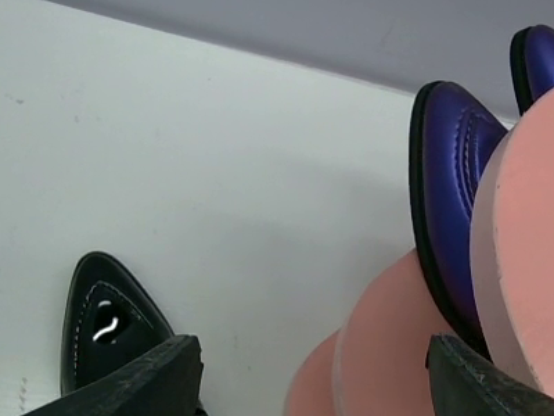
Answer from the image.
Sideways, where's the dark purple shoe near [456, 132] compared to the fingertips?
A) 7.9 centimeters to the left
B) 7.9 centimeters to the right

B) 7.9 centimeters to the right

Sideways, where's the black loafer near [114, 325] compared to the fingertips?
A) 16.7 centimeters to the left
B) 16.7 centimeters to the right

A) 16.7 centimeters to the left

Tell me the along-axis distance from the gripper's tips to the black loafer near [114, 325].
A) 8.4 centimeters
B) 4.3 centimeters
C) 2.2 centimeters
D) 16.2 centimeters

D) 16.2 centimeters

Give the along-axis distance from the fingertip plane to the dark purple shoe near [456, 132].
A) 13.3 centimeters
B) 9.3 centimeters
C) 6.5 centimeters
D) 19.1 centimeters

D) 19.1 centimeters

